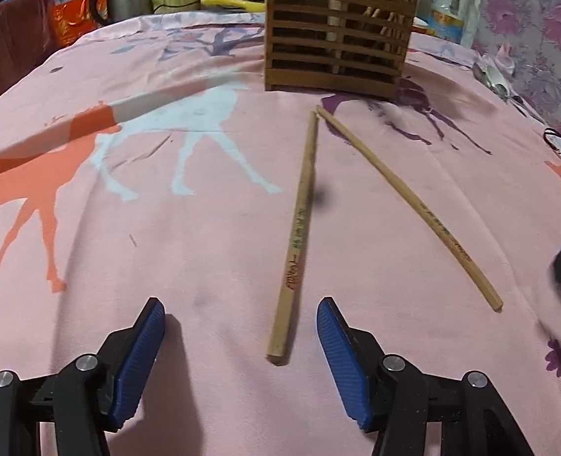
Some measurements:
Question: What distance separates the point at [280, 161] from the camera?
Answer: Looks like 0.20 m.

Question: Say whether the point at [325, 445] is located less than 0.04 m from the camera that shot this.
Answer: Nope.

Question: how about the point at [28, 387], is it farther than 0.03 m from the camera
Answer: Yep.

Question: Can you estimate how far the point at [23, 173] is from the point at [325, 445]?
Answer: roughly 0.26 m

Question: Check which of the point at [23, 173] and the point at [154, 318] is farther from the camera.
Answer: The point at [23, 173], it's more distant.

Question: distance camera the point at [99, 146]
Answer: Looks like 0.19 m.

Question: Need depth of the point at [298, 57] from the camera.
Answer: Roughly 0.26 m from the viewpoint.

